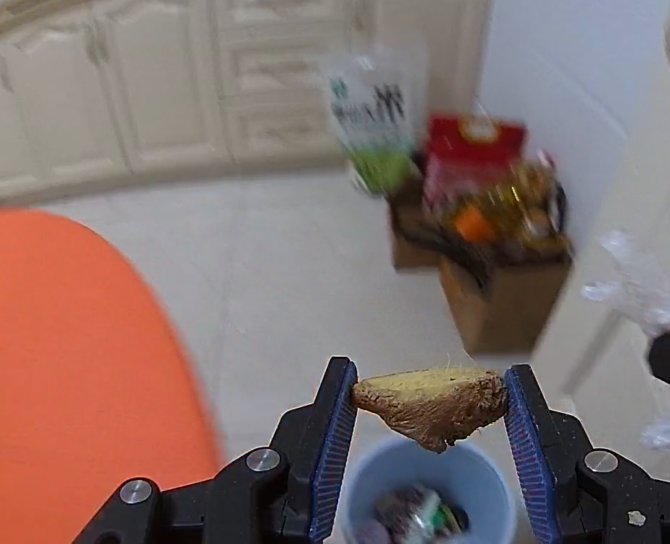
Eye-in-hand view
[request] Taking depth into account, what's the distance between the bin at (428, 514) and point (94, 109)?
[reply] ~5 ft
[request] Find the distance between point (205, 259) and the camera.
[reply] ~5 ft
[request] From point (561, 385), how far is point (377, 72)?
[reply] ~3 ft
[request] Which object has the greater depth, point (94, 109) or the bin at (428, 514)?
[reply] point (94, 109)
[request] dist point (219, 276) to point (558, 79)?
[reply] ~3 ft
[request] What is the depth value of point (219, 276)?
[reply] ~4 ft
[request] Please tell me whether point (561, 385) or point (377, 72) is farther from the camera.
[reply] point (377, 72)
[request] Is point (558, 79) set back farther from the camera than point (430, 266)?
[reply] no
